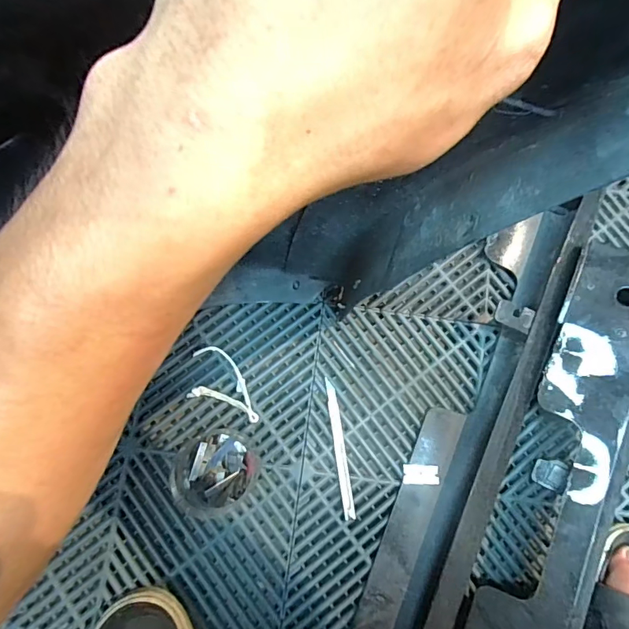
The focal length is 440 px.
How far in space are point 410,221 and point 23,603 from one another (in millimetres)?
564

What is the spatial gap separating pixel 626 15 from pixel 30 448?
0.23 metres

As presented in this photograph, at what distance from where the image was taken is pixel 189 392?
1.700ft

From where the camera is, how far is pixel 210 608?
484 mm

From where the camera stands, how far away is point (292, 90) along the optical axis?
8.3 centimetres

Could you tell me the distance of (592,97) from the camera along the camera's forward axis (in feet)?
0.63

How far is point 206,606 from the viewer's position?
0.48 meters

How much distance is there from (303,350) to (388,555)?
24.8 centimetres

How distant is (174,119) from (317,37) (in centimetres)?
3.1

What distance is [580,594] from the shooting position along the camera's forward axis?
42.4 cm

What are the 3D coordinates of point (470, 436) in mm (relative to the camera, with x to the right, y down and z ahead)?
(181, 142, 511)

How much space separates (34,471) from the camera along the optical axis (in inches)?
4.47

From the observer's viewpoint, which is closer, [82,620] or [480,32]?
[480,32]

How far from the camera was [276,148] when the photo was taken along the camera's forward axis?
88 millimetres

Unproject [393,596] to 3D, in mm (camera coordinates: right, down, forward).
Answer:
(87, 307, 479)

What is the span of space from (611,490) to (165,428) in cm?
48.0

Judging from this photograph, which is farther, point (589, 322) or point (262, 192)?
point (589, 322)

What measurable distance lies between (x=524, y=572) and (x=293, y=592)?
0.26 metres

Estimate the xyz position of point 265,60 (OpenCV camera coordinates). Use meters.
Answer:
(-0.009, -0.047, 0.082)

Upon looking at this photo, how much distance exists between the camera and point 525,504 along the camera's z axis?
1.674ft

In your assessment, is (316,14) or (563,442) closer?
(316,14)
